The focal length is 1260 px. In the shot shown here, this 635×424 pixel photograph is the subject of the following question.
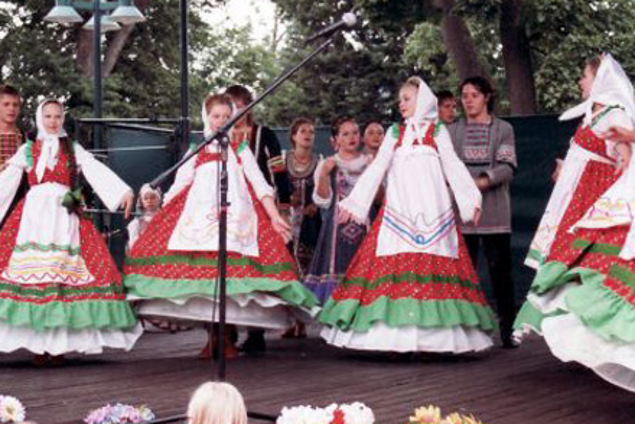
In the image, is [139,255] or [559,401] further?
[139,255]

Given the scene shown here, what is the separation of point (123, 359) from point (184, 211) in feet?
3.54

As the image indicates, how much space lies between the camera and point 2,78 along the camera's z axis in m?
19.7

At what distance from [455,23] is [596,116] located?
9.79 metres

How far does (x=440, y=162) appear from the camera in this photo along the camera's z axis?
728 centimetres

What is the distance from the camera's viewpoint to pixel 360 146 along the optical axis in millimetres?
9246

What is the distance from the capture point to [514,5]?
15.1m

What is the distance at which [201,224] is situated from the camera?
7.08 m

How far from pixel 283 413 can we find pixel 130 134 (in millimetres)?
6320

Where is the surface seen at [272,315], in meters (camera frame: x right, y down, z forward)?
(-0.26, 0.59, 7.26)

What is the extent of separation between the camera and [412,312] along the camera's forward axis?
696cm

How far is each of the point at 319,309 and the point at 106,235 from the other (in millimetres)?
3392

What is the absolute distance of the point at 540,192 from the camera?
9907 mm

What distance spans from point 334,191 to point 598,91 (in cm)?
254

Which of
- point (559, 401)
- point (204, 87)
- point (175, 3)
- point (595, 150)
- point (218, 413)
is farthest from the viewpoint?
point (204, 87)

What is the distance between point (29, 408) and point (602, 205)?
276cm

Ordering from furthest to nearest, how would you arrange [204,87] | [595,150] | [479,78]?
[204,87] > [479,78] > [595,150]

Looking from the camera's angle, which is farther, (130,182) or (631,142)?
(130,182)

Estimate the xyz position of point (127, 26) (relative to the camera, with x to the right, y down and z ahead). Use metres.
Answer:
(-3.02, -2.95, 20.19)

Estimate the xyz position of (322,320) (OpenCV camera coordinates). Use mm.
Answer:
(29, 628, 7281)

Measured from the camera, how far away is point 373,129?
28.8 feet

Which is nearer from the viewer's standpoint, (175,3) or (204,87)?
(175,3)

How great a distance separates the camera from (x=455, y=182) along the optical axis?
720 centimetres
